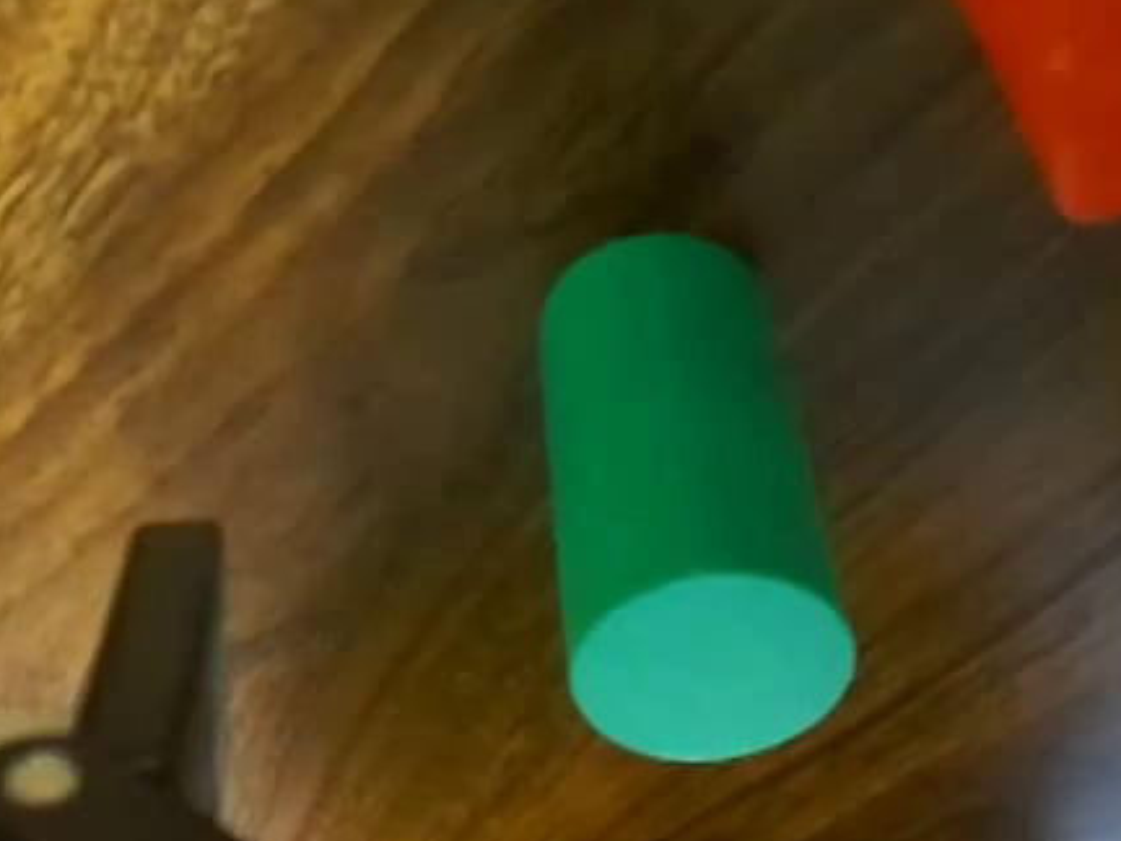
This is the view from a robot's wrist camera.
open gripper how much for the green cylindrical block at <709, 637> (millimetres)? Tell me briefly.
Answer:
28 mm wide.
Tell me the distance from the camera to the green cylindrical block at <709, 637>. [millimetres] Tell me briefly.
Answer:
185 mm from the camera.
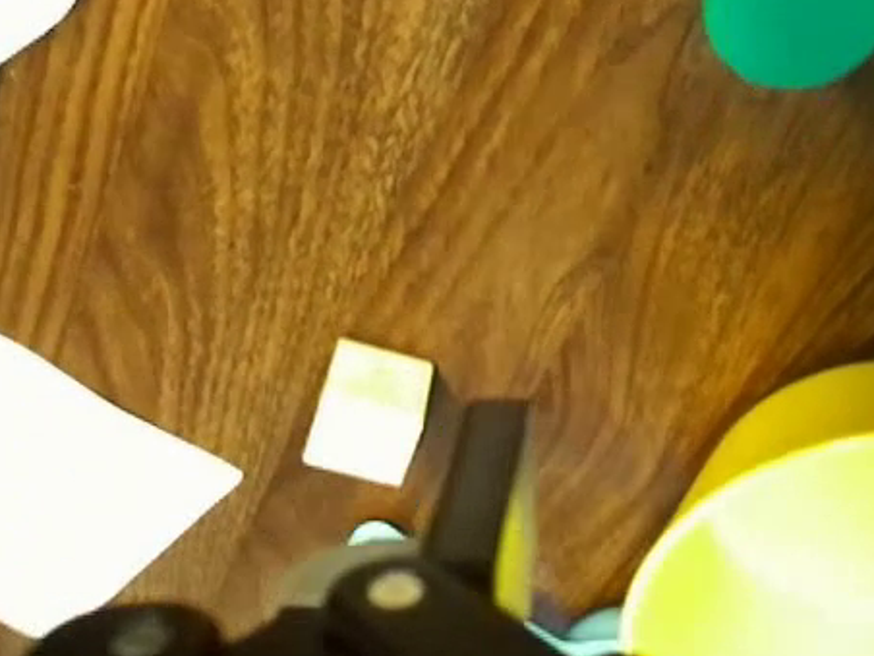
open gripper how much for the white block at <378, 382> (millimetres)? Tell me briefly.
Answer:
32 mm wide.
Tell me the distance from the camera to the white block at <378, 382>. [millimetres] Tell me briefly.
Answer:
433 mm from the camera.
